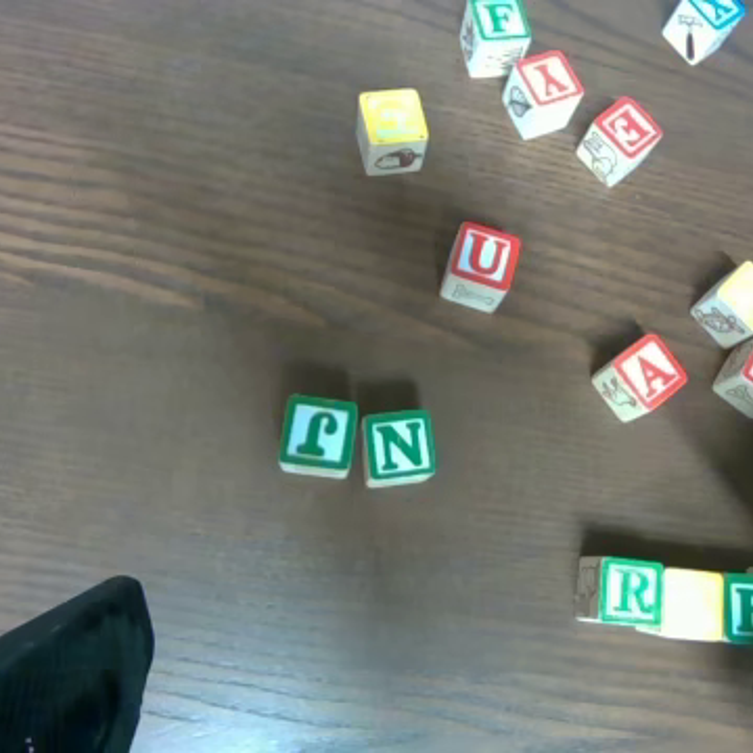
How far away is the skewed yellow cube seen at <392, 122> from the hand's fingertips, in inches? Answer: About 11.6 inches
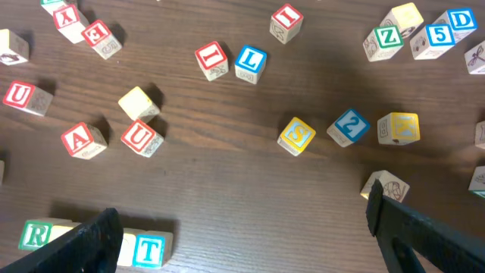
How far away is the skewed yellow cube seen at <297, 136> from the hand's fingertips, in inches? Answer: About 7.4 inches
